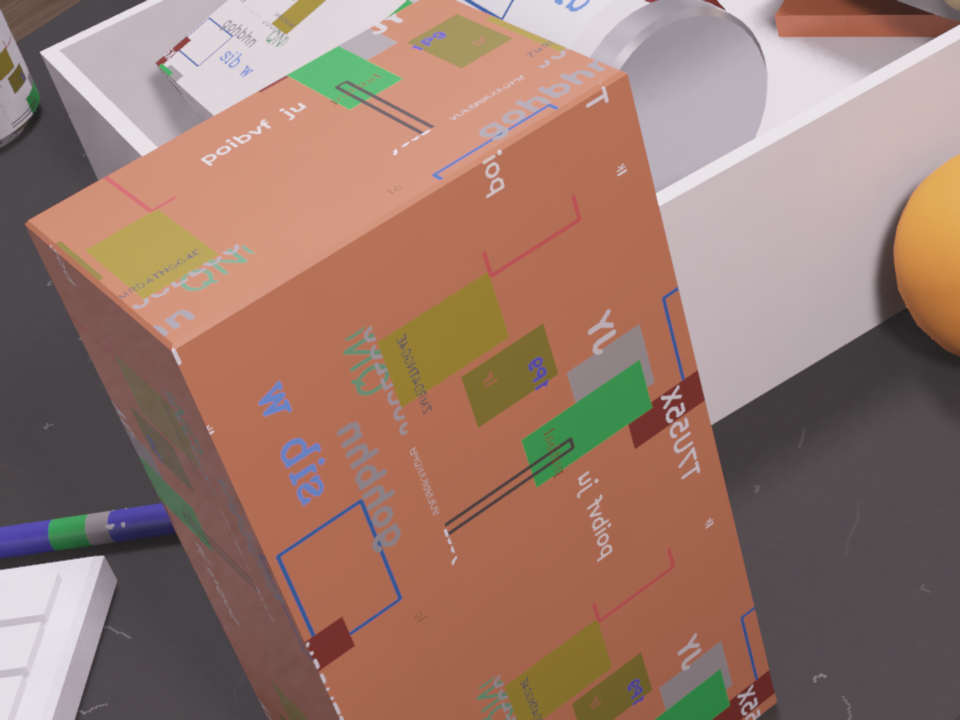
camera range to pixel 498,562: 35.6 cm
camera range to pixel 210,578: 38.3 cm
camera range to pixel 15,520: 55.9 cm
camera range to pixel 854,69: 63.3 cm
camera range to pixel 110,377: 35.3 cm
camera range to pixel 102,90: 65.4 cm
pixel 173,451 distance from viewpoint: 34.0 cm
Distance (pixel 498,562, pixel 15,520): 25.1 cm
